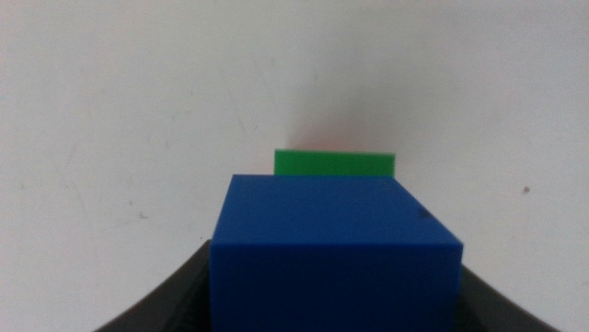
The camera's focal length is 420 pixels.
Of the point at (576, 246) and the point at (455, 263), the shallower in depth is the point at (455, 263).
Measured in 3D, the distance from the point at (455, 263) to the point at (42, 279) is 10.9 inches.
Taking depth into account, the point at (584, 96) and the point at (306, 94) are 7.0 inches apart.
